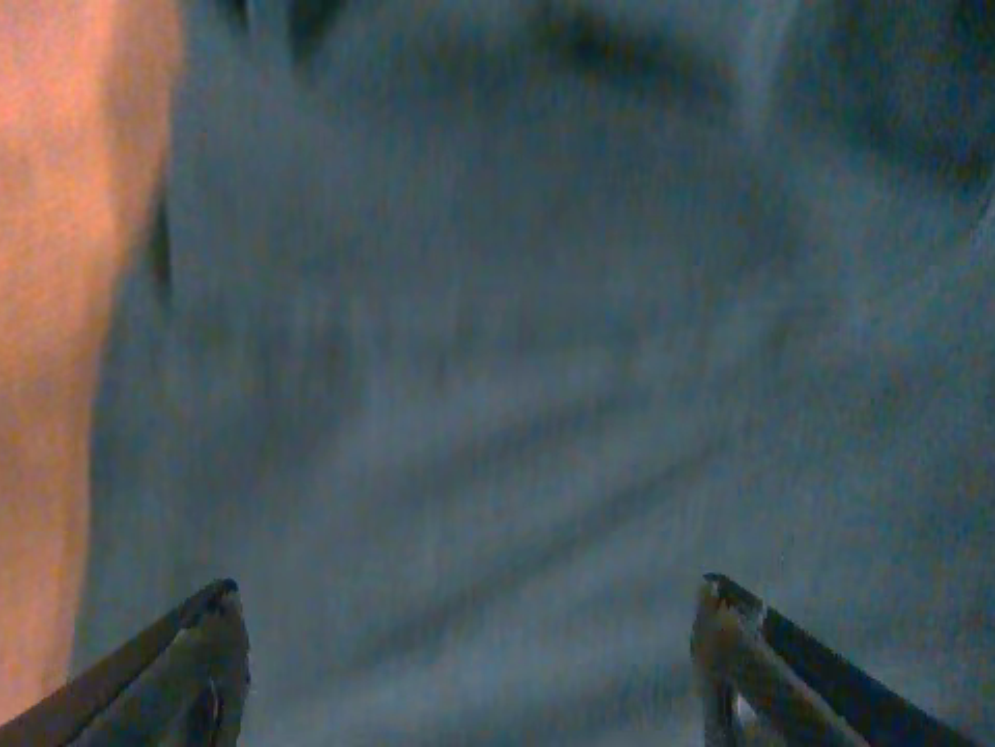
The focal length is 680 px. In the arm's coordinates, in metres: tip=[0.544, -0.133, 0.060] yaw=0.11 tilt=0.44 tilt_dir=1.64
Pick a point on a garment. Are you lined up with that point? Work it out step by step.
Garment: at (622, 320)
Going straight down, the gripper lands at: (465, 516)
Gap right in the image ≈ 0.036 m
Gap up in the image ≈ 0.045 m
Image right, in the arm's axes = (cos(yaw), sin(yaw)) = (cos(0.11), sin(0.11)) = (0.994, 0.110)
Image up, in the arm's axes = (-sin(yaw), cos(yaw)) = (-0.110, 0.994)
Move = gap right × image right + gap up × image up = 0.036 × (0.994, 0.110) + 0.045 × (-0.110, 0.994) = (0.031, 0.049) m
Goal = tip + move = (0.544, -0.133) + (0.031, 0.049) = (0.575, -0.084) m
Distance to move = √(0.031² + 0.049²) = 0.058 m
Lined up (within 0.02 m)? 0.058 ≥ 0.02, so no
